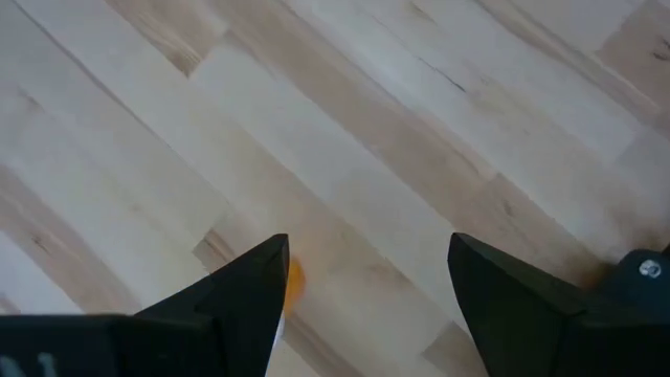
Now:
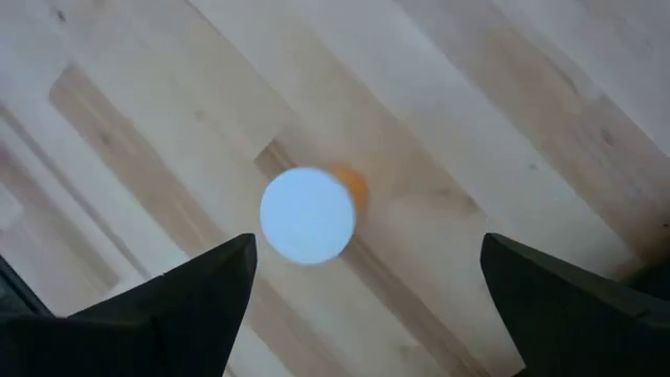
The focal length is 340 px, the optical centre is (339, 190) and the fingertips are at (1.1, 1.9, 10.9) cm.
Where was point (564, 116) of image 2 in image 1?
[471, 194]
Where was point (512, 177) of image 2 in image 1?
[434, 250]
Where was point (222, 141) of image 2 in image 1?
[159, 234]
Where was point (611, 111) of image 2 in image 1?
[508, 186]
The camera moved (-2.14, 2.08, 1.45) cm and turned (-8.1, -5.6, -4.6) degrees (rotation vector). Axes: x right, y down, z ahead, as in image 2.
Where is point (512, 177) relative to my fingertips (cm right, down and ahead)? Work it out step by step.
In image 1: (434, 250)
Lens distortion: small
Corrected for the turn = (434, 250) rotated by (8.1, 5.6, 4.6) degrees = (466, 211)
Shift in x = 466 - 512 = -46 px
Pixels from centre = 466 - 339 = 127 px
Depth = (focal length * move right - pixels from centre * move ahead) / shift = (340 * (-2.14) - 127 * 1.45) / (-46) = (-727.6 - 184.15) / (-46) = -911.75 / (-46) = 19.8 cm
Right of the camera = (x - centre x) * depth / focal length = (512 - 339) * 19.8 / 340 = 10.1 cm
Down from the camera = (y - centre y) * depth / focal length = (177 - 190) * 19.8 / 340 = -0.8 cm
From the fingertips = (right, down, depth) - fingertips = (10.1, -0.8, 19.8) - (1.1, 1.9, 10.9) = (9.0, -2.7, 8.9) cm
Between the fingers? no
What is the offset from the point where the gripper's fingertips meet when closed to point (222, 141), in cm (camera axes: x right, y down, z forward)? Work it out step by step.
In image 1: (159, 234)
Lens distortion: small
Corrected for the turn = (159, 234) rotated by (8.1, 5.6, 4.6) degrees = (199, 172)
Shift in y = 172 - 141 = 31 px
Pixels from centre = 172 - 190 = -18 px
Depth = (focal length * move down - pixels from centre * move ahead) / shift = (340 * 2.08 - (-18) * 1.45) / 31 = (707.2 - (-26.1)) / 31 = 733.3 / 31 = 23.7 cm
Right of the camera = (x - centre x) * depth / focal length = (222 - 339) * 23.7 / 340 = -8.2 cm
Down from the camera = (y - centre y) * depth / focal length = (141 - 190) * 23.7 / 340 = -3.4 cm
From the fingertips = (right, down, depth) - fingertips = (-8.2, -3.4, 23.7) - (1.1, 1.9, 10.9) = (-9.3, -5.3, 12.8) cm
Between the fingers? no
